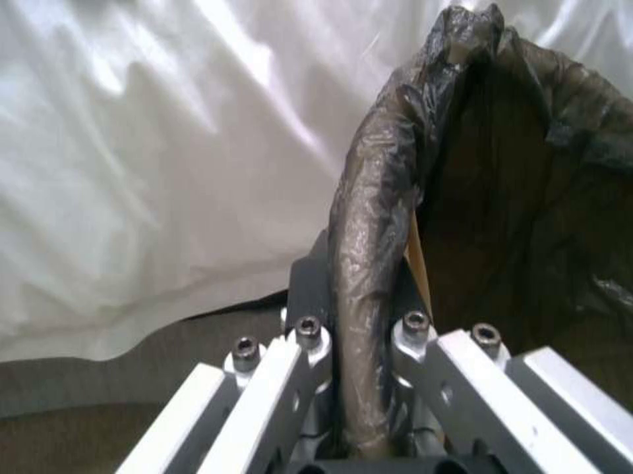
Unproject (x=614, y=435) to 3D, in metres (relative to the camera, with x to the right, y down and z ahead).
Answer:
(0.060, 0.030, 0.064)

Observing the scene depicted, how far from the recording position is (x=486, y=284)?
20.8 cm

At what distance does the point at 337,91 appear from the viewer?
267 mm

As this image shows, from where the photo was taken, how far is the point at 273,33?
0.243 meters

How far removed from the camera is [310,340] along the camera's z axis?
0.096 m

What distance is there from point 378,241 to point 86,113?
0.762 feet

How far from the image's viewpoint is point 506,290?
0.681 ft

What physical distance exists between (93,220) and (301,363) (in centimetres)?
24.9

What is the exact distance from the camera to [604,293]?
0.184 meters

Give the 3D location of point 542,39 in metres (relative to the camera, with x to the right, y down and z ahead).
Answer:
(0.209, -0.139, 0.295)

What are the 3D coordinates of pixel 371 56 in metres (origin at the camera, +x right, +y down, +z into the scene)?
(0.045, -0.113, 0.265)

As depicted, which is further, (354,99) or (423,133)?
(354,99)

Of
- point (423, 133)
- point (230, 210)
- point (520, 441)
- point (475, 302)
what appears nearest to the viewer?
point (520, 441)

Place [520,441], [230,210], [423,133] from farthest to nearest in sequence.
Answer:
[230,210]
[423,133]
[520,441]

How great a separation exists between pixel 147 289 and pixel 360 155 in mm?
272

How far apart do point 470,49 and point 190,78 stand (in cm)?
19.0

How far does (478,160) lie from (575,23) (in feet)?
0.758

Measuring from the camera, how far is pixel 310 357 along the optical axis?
95 millimetres

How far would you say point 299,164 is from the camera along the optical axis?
284mm

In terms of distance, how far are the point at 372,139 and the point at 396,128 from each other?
1.0 cm

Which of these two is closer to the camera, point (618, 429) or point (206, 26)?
point (618, 429)

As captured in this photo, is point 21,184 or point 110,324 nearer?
point 21,184

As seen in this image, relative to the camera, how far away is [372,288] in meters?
0.100
